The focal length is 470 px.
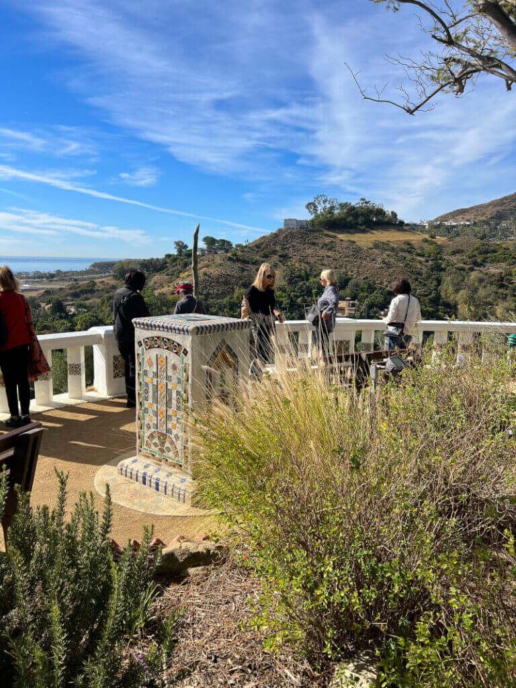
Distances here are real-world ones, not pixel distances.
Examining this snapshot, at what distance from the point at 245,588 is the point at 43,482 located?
7.39ft

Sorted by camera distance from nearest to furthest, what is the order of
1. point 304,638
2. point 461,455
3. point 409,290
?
point 304,638, point 461,455, point 409,290

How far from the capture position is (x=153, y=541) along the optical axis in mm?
2479

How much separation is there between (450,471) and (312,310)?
3369 millimetres

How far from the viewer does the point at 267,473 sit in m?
2.15

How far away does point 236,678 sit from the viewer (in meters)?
1.58

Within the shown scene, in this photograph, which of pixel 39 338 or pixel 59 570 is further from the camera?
pixel 39 338

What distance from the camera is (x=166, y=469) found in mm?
3592

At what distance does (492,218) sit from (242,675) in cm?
5706

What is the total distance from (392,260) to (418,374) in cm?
4490

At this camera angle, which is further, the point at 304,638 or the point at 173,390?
the point at 173,390

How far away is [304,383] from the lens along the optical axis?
9.04 feet

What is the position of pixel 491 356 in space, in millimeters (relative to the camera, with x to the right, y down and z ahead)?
(1908, 102, 3875)

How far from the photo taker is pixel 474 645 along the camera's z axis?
1.34 m

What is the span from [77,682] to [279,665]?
75cm

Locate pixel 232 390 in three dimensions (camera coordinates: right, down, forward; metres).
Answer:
(-0.17, 0.31, 3.18)

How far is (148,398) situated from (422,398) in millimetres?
2016

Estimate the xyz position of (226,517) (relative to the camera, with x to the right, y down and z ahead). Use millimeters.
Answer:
(-138, 768, 2096)

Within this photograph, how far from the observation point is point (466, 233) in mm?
49844

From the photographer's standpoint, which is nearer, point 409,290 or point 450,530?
point 450,530

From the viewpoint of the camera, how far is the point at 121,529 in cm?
296

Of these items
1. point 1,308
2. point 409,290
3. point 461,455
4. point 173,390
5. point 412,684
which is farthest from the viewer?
point 409,290

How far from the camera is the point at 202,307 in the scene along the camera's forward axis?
233 inches
